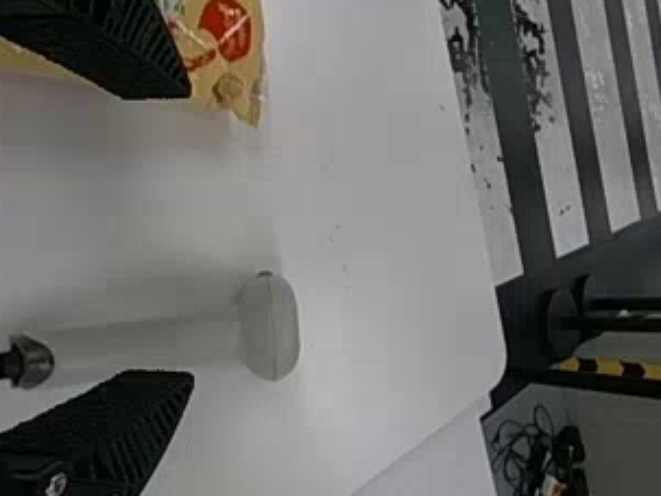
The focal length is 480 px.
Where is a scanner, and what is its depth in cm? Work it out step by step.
Position in the image: (269, 326)
Edges: (12, 335), (298, 325)
Size in the image = sqrt((298 - 12)^2 + (335 - 325)^2) = 286 px
Actual size ≈ 14.8 cm
Depth = focal length * actual size / size in the image = 480 * 14.8 / 286 = 24.8 cm
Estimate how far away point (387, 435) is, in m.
0.42
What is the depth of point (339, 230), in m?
0.41
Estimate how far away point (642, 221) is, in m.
3.18
